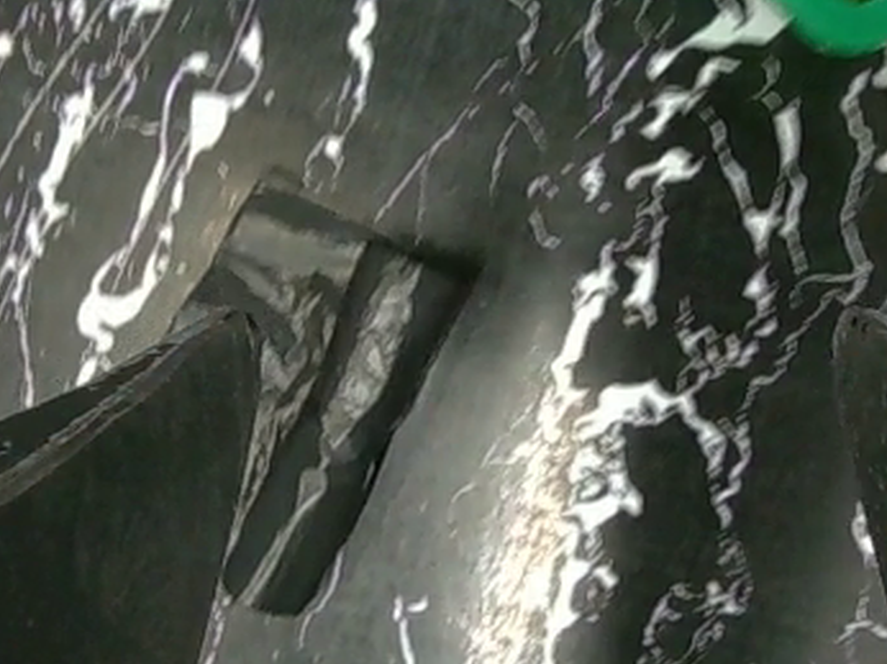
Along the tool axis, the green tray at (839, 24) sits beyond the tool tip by 13 centimeters.
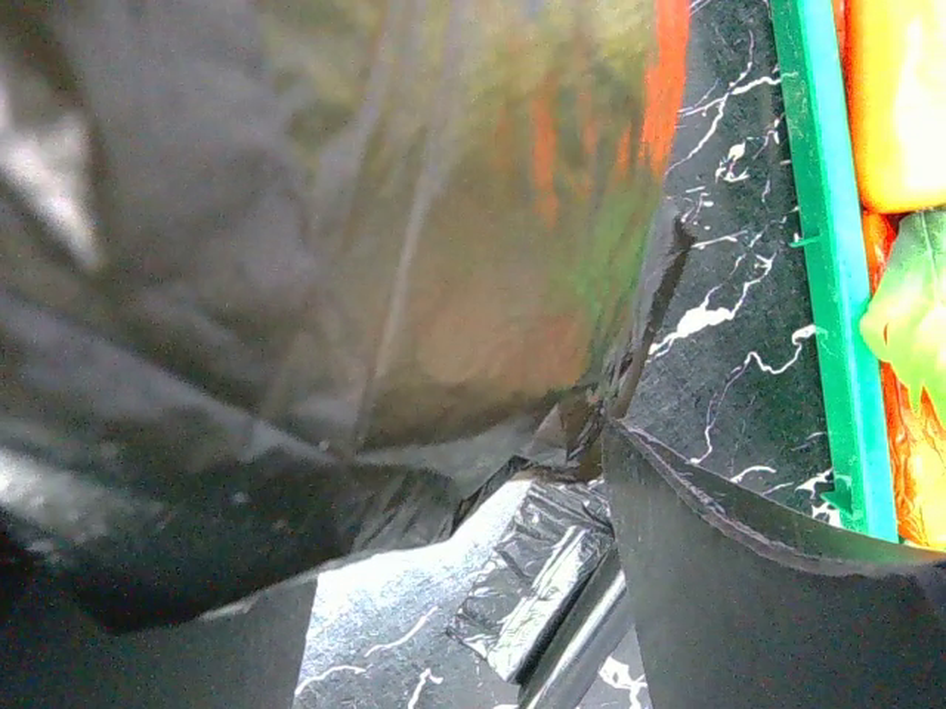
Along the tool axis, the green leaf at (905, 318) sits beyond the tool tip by 8 centimeters.
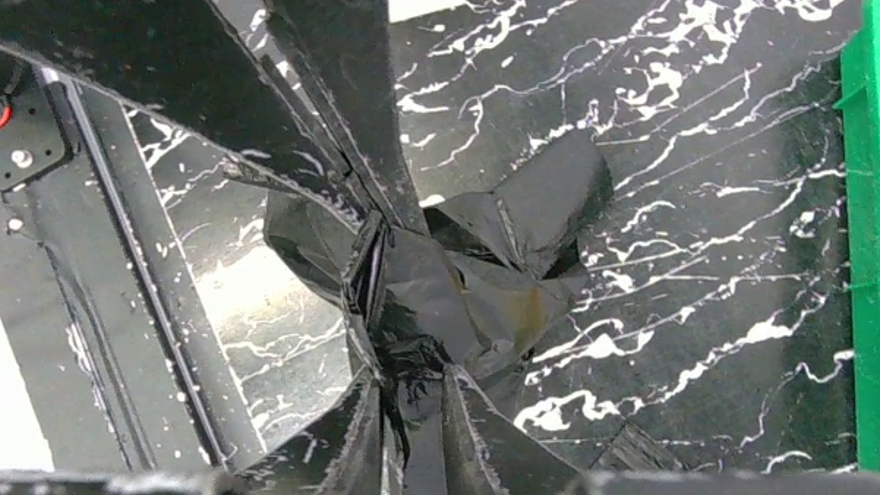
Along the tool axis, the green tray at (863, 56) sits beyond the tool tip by 27 centimeters.
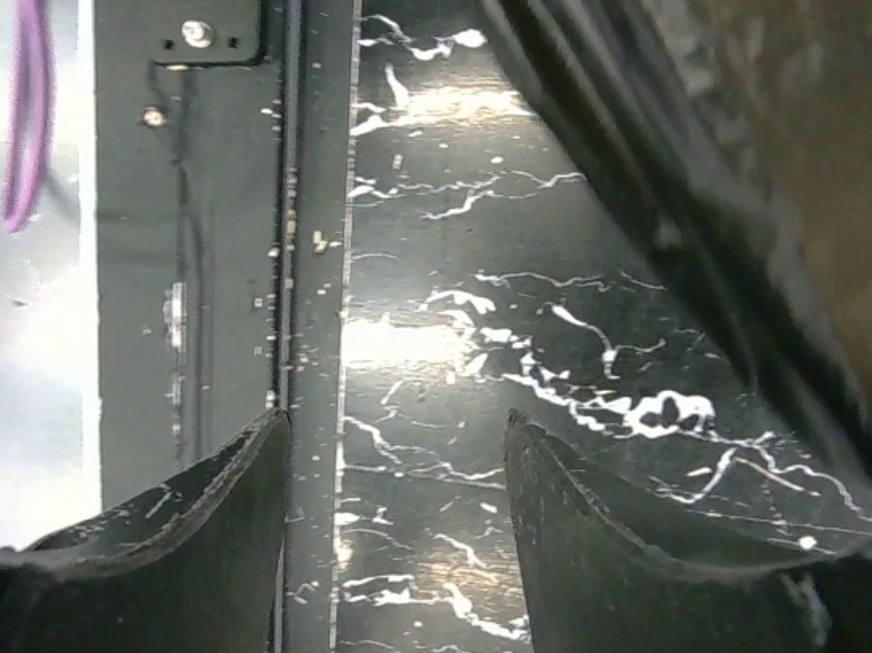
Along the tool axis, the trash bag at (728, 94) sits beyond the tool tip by 21 centimeters.
